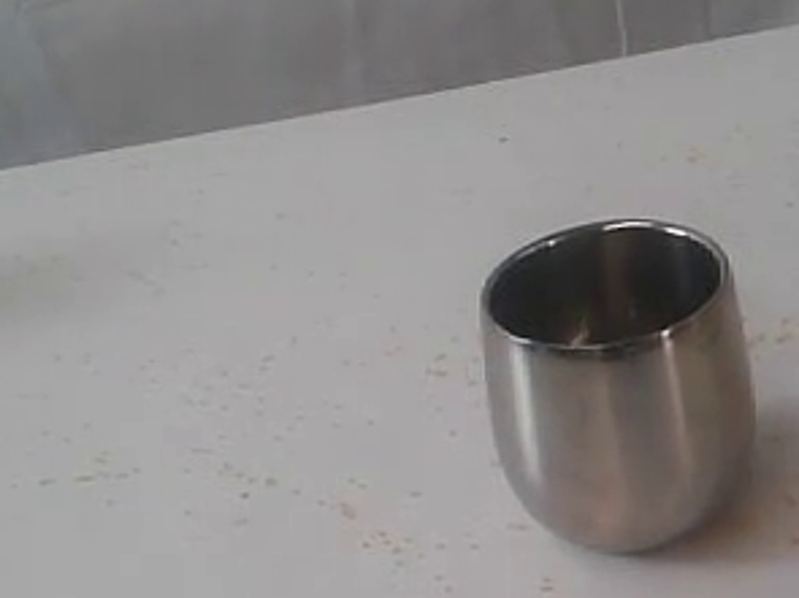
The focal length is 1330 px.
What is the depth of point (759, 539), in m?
0.37
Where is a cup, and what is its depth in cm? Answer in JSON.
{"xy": [616, 385], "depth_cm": 32.9}
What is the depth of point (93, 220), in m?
0.62
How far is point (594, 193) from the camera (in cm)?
56.1
